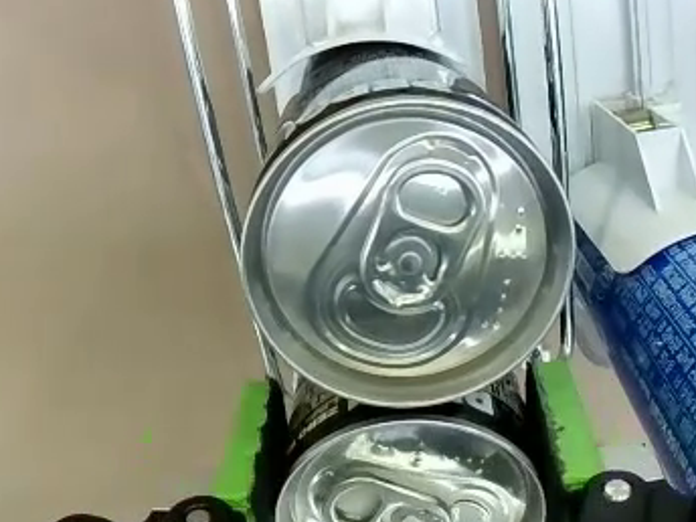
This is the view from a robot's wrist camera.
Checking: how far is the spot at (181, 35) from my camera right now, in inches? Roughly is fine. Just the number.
9

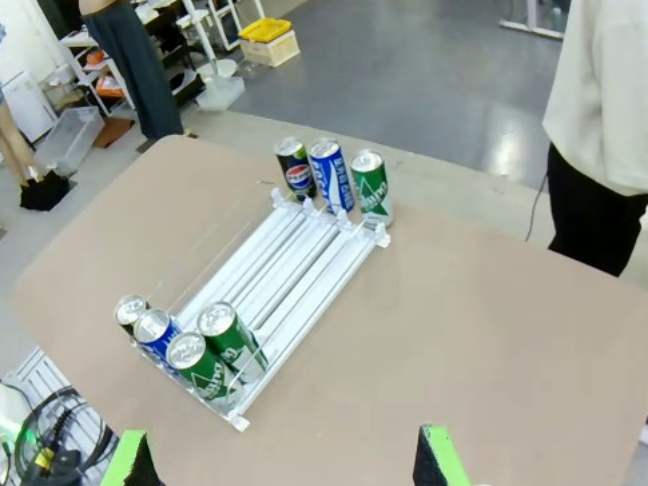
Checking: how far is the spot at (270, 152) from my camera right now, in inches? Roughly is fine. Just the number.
102

